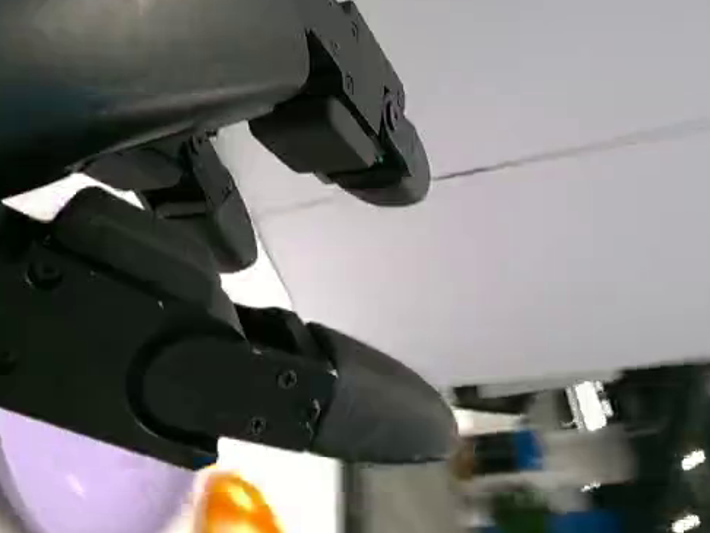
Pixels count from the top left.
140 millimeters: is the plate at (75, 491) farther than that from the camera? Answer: yes
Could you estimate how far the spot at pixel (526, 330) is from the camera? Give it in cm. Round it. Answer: 77
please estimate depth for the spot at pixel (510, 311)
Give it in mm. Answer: 741
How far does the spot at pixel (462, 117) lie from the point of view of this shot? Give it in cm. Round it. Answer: 53
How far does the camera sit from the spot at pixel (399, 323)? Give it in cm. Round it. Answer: 77
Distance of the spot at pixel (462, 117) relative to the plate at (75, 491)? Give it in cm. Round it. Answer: 43
